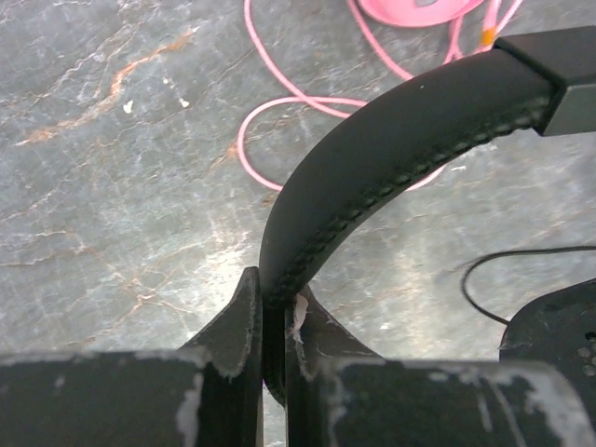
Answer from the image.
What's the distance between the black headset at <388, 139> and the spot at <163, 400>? About 68 millimetres, straight-line.
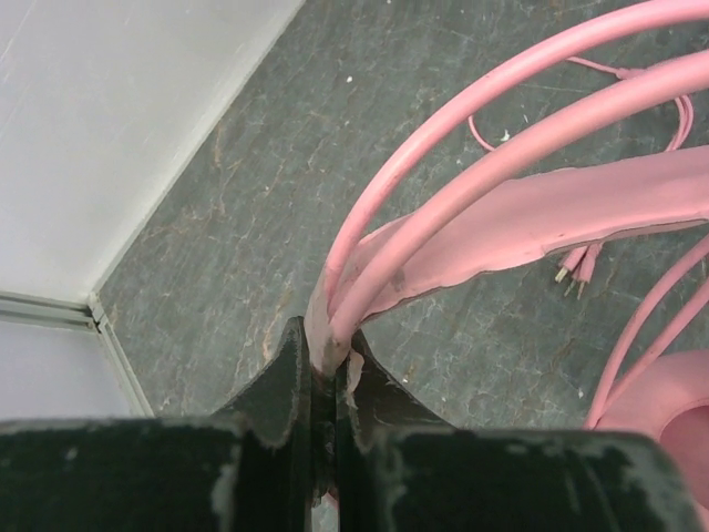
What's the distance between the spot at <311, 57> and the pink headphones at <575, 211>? About 546 millimetres, straight-line.
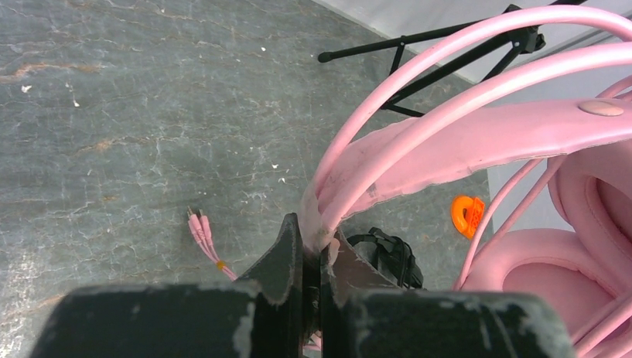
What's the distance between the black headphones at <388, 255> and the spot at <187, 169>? About 351 millimetres, straight-line.
